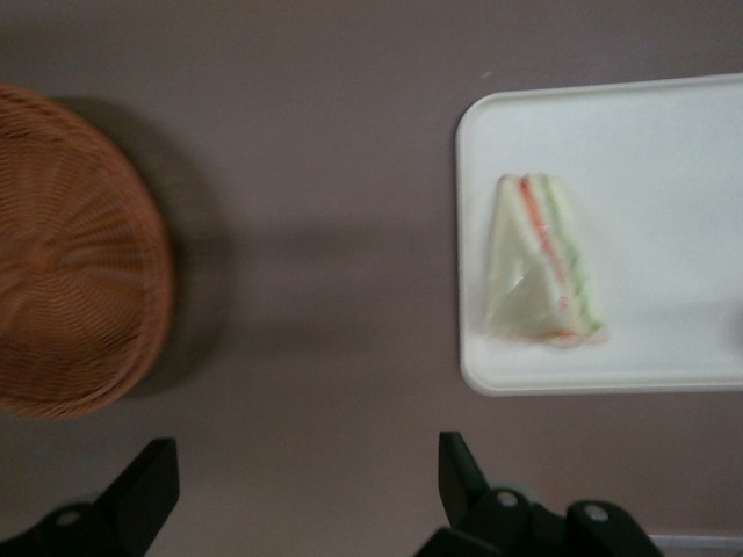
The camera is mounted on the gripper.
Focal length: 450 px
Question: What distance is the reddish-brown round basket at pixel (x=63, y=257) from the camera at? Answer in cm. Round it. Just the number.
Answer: 42

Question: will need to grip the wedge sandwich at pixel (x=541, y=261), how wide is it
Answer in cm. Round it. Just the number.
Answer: 8

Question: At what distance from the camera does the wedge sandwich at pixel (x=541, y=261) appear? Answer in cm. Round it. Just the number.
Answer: 40

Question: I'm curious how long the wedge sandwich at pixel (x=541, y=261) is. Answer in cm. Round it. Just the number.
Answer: 15

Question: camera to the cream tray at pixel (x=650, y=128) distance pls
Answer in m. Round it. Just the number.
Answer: 0.37

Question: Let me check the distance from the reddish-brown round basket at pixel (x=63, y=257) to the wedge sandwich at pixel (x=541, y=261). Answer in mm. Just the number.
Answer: 444

